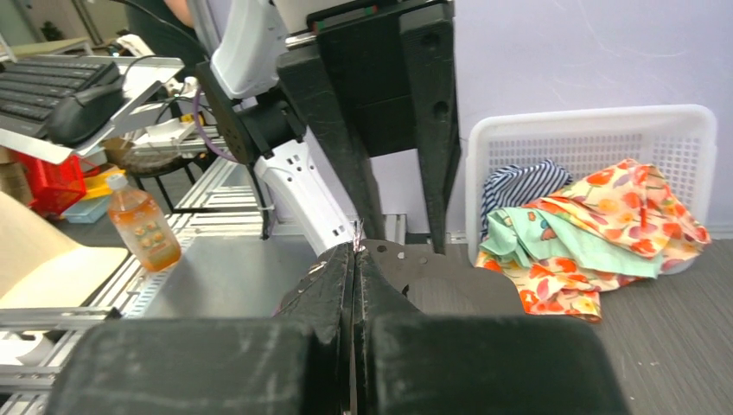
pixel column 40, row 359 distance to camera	617 millimetres
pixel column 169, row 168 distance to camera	1494 millimetres
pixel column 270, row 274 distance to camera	712 millimetres
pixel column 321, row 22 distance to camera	166 millimetres
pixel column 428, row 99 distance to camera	172 millimetres
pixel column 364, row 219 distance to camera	199 millimetres
